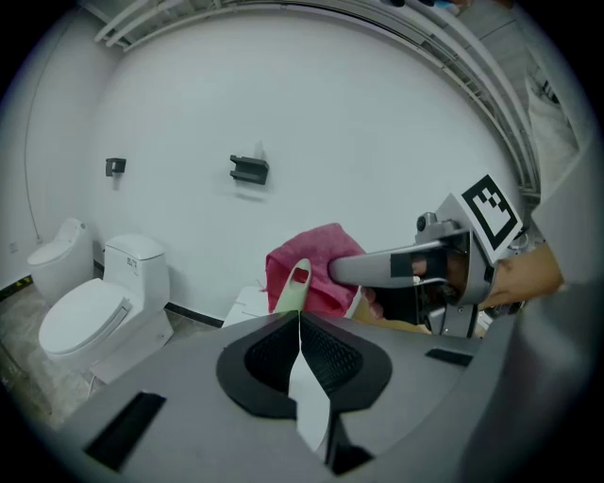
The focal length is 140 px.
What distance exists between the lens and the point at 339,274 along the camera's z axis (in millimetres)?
131

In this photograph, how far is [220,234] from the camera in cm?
67.2

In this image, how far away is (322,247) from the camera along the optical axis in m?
0.144

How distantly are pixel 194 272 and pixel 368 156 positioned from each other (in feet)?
3.752

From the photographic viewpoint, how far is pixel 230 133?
1.758 feet

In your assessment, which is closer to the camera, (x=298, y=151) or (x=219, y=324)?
(x=298, y=151)

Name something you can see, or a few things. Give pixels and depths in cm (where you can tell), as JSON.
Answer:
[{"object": "pale green handle", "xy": [293, 284]}, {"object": "pink cloth", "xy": [316, 262], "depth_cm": 14.0}]

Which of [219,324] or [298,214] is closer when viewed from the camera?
[298,214]

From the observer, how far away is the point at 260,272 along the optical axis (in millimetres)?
740

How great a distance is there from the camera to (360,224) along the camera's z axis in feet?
2.280

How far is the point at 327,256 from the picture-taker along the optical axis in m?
0.142

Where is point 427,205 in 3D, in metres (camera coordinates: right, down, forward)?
(0.777, -0.231, 0.683)

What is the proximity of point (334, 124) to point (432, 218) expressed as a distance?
2.242 feet

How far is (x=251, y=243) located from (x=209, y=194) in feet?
1.066

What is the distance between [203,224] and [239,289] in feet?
1.350

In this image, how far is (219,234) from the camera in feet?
2.205

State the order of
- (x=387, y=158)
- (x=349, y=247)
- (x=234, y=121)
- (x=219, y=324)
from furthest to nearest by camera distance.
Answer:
(x=219, y=324) → (x=387, y=158) → (x=234, y=121) → (x=349, y=247)

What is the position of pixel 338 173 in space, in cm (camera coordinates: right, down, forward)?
(17.8, -33.0, 62.0)
